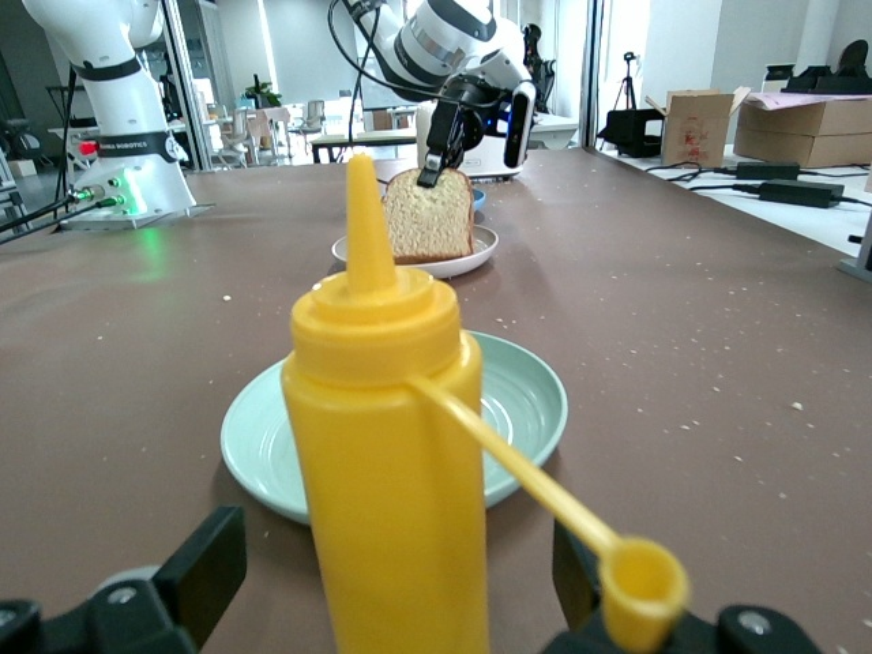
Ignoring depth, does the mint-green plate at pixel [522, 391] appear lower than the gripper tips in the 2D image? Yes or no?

No.

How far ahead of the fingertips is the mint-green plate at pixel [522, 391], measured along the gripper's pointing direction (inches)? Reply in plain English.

For the fingertips to be even with the mint-green plate at pixel [522, 391], the arm must advance 7 in.

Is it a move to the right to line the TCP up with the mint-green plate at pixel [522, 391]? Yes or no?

yes

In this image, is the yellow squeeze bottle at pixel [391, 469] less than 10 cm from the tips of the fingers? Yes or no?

yes

